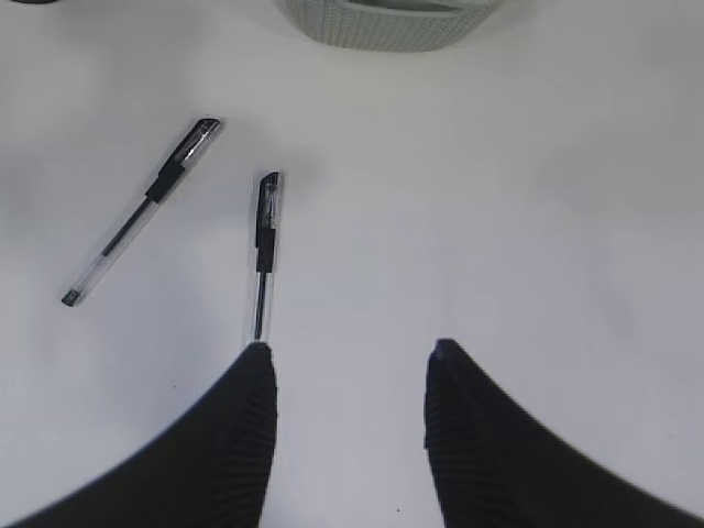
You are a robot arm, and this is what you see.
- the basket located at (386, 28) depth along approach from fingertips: 0.257m
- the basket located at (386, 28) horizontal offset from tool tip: right: 0.028m
